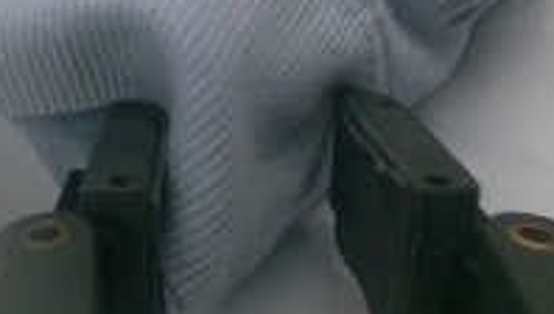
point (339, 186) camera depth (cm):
9
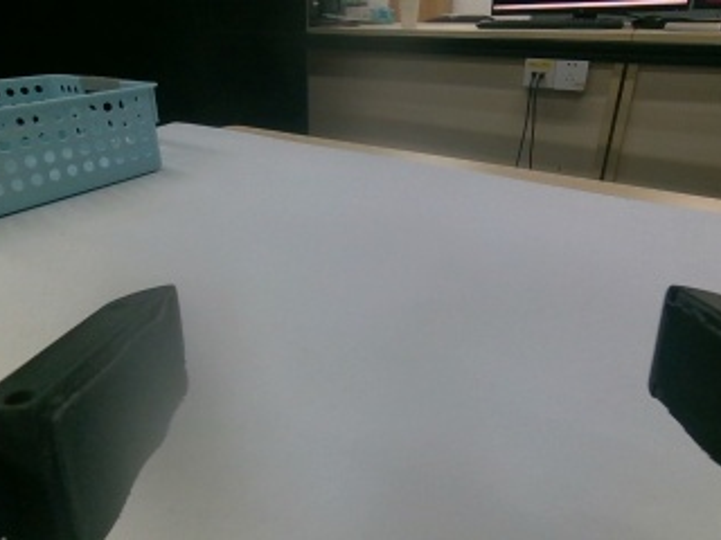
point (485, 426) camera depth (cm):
19
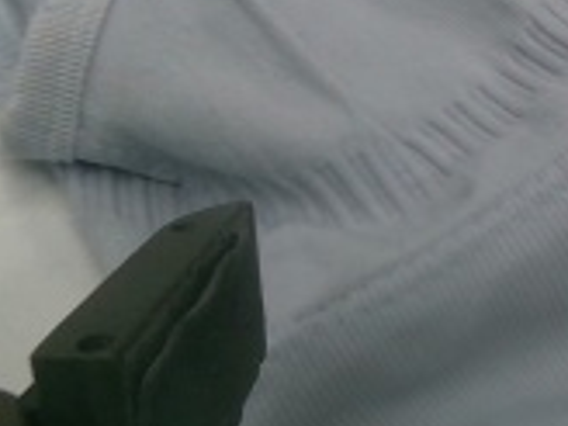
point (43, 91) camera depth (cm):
16
